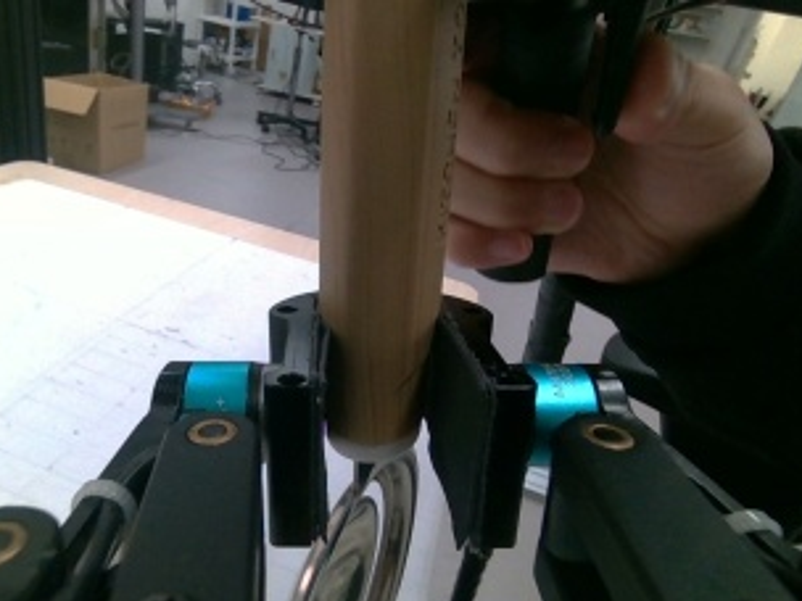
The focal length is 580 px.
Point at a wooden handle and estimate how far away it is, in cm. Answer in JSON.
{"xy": [394, 38], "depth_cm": 8.0}
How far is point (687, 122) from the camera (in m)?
0.18
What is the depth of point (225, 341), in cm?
41.7
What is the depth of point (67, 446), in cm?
30.2
